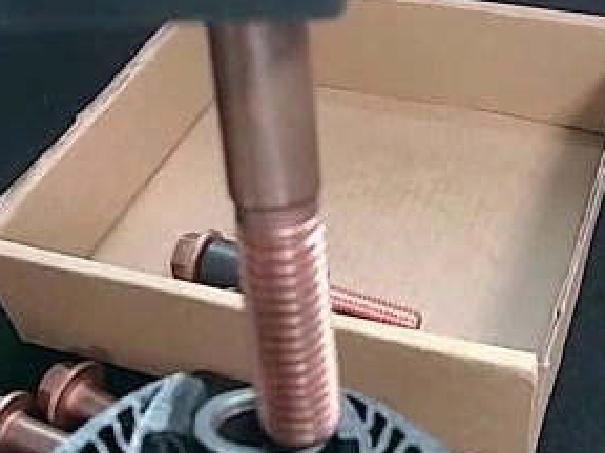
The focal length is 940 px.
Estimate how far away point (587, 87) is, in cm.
32.6
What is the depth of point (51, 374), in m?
0.256
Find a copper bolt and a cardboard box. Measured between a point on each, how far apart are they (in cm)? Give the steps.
Copper bolt: pixel (70, 393), depth ≈ 25.4 cm
Cardboard box: pixel (471, 116), depth ≈ 35.0 cm
Offset across the image ≈ 15.2 cm
Depth offset = 35.0 − 25.4 = 9.6 cm
Straight-line distance = √(offset across the image² + depth offset²) = √(15.2² + 9.6²) = 18.0 cm
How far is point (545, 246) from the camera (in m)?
0.298
